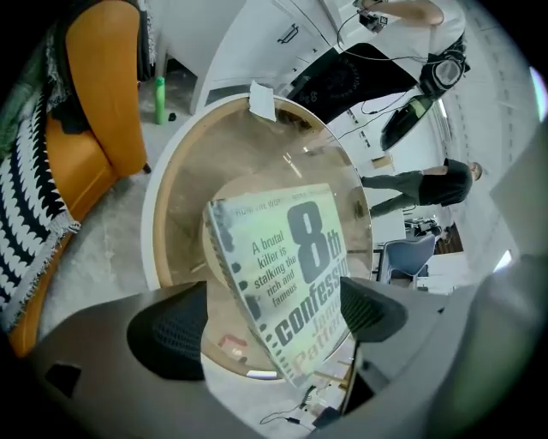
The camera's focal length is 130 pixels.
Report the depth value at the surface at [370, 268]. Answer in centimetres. ~38.5 cm
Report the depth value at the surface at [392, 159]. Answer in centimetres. ~309.2 cm
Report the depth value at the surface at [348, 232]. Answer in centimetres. ~46.4 cm
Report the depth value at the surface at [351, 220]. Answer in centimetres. ~46.2 cm
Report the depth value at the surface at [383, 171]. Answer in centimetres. ~206.7 cm
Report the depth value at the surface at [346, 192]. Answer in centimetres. ~44.2 cm
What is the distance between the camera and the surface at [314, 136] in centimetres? ~35.1 cm
